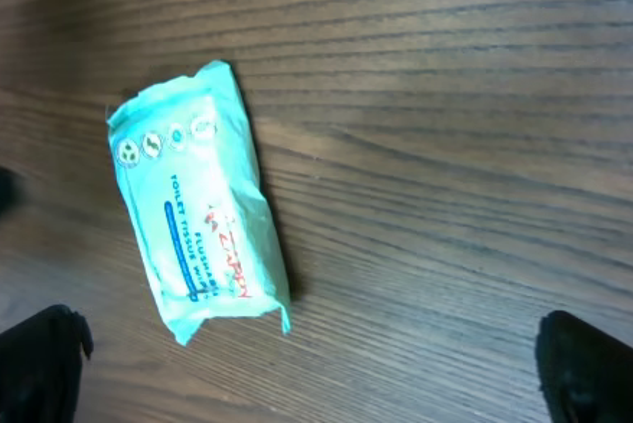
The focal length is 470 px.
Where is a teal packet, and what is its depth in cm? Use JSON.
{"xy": [182, 146], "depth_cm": 20.8}
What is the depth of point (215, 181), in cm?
20.6
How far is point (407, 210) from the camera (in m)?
0.19
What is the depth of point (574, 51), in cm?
15.4
